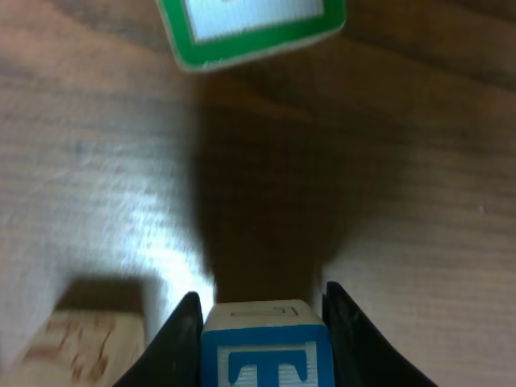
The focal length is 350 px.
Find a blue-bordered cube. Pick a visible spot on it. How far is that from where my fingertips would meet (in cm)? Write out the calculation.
Where the fingertips would meet: at (253, 320), depth ≈ 9.5 cm
Blue-bordered cube: at (264, 338), depth ≈ 7.7 cm
Forward = object depth − fingertip depth = 7.7 − 9.5 = -1.8 cm
Right of the fingertips ≈ 0.3 cm
Down from the fingertips ≈ -0.3 cm
Distance = √(forward² + right² + down²) = √((-1.8)² + 0.3² + (-0.3)²) = 1.8 cm
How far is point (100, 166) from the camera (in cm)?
9.7
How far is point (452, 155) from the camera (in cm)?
9.9
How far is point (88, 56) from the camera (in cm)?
8.8
